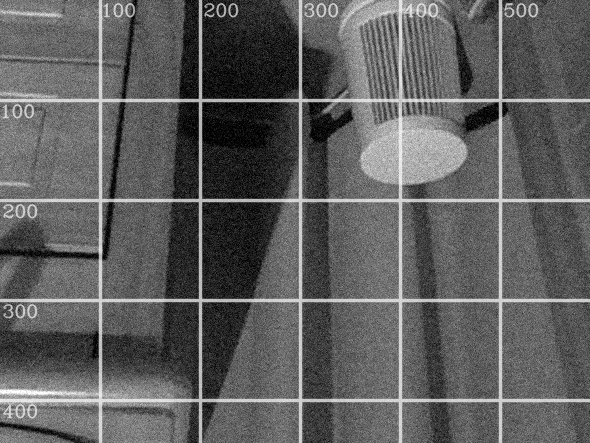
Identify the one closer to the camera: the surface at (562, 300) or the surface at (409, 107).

the surface at (562, 300)

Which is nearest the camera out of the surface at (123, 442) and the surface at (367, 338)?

the surface at (123, 442)

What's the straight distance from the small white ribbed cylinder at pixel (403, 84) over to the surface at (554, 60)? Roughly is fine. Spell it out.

thirty-one centimetres

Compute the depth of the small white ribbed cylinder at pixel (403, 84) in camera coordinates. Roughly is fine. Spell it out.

seventy-eight centimetres

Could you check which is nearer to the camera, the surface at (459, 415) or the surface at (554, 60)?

the surface at (554, 60)

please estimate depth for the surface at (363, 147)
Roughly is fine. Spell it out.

seventy-nine centimetres

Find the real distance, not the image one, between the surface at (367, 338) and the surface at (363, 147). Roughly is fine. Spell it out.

twenty centimetres

